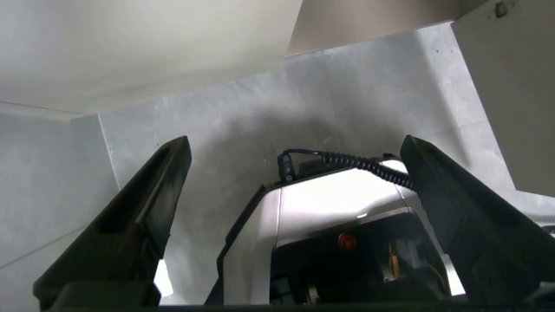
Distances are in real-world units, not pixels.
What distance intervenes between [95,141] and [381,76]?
0.68 meters

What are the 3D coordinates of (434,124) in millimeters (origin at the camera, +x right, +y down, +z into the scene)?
(403, -92, 704)

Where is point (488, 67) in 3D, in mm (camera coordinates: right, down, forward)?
(409, -180, 529)

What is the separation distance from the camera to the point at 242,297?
0.49m

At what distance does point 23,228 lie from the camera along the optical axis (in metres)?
0.41

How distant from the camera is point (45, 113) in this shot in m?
0.44

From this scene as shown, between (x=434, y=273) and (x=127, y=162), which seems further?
(x=127, y=162)

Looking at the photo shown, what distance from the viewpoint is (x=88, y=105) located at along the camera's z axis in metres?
0.44

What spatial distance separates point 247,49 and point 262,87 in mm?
274

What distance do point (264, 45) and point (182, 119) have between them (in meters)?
0.34

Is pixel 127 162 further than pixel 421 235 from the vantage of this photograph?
Yes

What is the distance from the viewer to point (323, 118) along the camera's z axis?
0.69 metres

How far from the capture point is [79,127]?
1.873ft

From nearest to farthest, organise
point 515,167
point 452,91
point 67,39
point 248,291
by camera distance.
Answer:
point 67,39, point 248,291, point 515,167, point 452,91

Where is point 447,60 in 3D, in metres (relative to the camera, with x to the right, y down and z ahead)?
(0.433, -0.253, 0.696)

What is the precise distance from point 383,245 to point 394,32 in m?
0.41

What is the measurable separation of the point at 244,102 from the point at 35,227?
0.45 meters

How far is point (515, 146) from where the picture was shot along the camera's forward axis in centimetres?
55.4

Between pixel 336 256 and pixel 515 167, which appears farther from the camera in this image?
pixel 515 167

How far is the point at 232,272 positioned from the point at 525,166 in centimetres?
61.1

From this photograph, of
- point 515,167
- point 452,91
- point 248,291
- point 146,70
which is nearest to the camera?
point 146,70

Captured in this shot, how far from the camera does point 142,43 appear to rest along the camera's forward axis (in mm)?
285

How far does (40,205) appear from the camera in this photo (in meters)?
0.44
